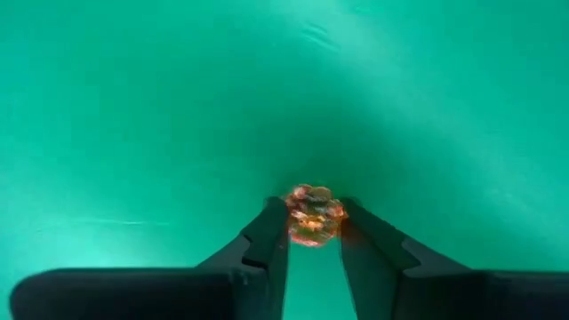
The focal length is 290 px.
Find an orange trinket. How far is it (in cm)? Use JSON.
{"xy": [311, 213], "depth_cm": 9.8}
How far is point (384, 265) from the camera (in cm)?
6.5
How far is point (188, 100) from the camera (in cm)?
9.9
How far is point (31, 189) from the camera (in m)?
0.112
